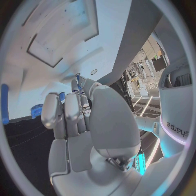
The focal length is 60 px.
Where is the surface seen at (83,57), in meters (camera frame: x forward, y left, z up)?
(0.092, 0.023, 0.060)

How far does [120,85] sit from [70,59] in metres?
0.750

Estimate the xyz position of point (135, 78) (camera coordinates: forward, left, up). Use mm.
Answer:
(2550, -2217, 882)

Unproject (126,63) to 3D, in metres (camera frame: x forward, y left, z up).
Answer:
(0.254, -0.171, 0.152)

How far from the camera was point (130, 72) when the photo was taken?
2731mm

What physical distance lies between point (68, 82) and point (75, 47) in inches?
3.45

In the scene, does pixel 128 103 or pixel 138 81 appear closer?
pixel 128 103

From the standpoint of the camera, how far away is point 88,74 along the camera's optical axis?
158mm

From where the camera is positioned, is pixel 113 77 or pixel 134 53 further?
pixel 113 77

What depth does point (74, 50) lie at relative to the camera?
0.066 m

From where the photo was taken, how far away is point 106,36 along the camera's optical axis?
2.79 inches

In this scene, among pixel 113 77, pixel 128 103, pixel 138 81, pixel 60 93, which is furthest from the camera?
pixel 138 81

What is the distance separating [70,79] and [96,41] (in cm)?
9.1

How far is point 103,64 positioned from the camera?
0.154 meters

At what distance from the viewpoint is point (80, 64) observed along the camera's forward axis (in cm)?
10.4

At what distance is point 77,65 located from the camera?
0.100 metres

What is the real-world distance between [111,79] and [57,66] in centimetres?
39.8

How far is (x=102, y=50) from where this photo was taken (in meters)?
0.100

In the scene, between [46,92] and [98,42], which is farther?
[46,92]

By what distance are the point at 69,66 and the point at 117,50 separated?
0.125 metres

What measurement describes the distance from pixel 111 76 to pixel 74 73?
26.9cm

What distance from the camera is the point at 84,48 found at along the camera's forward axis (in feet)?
0.244

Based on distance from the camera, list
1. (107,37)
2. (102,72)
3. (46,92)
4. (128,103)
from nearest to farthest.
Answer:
(107,37) → (46,92) → (102,72) → (128,103)
